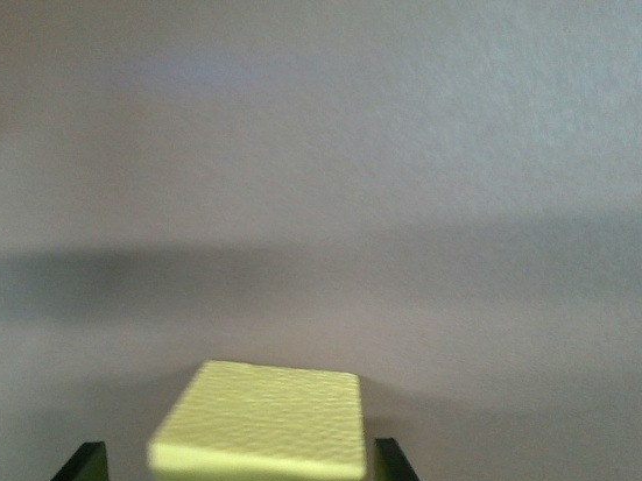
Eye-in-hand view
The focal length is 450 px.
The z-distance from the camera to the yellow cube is 4.9 in.
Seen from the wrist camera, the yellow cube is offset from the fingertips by 0.3 in right.
